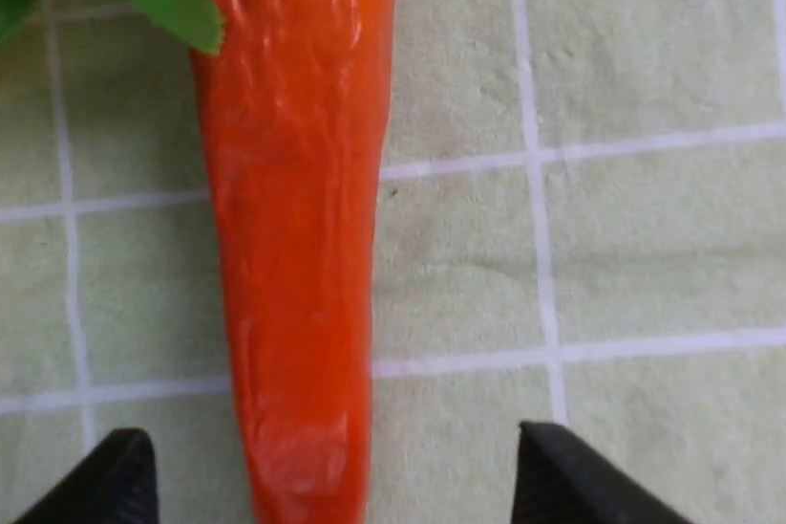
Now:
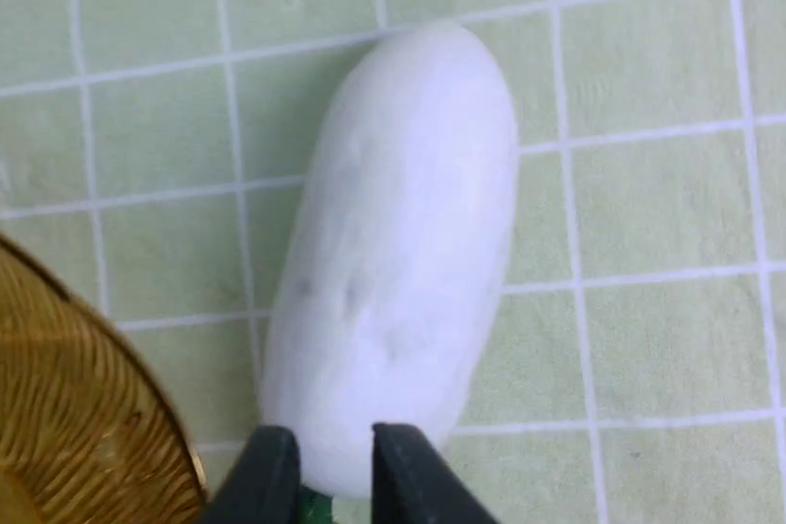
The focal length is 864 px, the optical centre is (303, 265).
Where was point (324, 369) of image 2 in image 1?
out of view
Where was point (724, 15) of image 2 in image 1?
out of view
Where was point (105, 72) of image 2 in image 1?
out of view
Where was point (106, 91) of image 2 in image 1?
out of view
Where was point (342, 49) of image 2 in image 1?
out of view
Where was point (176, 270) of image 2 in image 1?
out of view
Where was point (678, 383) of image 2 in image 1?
out of view
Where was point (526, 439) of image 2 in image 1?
out of view
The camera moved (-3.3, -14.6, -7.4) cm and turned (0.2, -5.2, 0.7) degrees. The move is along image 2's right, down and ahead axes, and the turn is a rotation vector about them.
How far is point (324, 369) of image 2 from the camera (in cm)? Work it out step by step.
Same point in image 1: out of view, so can't triangulate
Depth ~ 19.5 cm
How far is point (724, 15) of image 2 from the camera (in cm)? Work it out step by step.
Same point in image 1: out of view, so can't triangulate
Depth ~ 22.7 cm
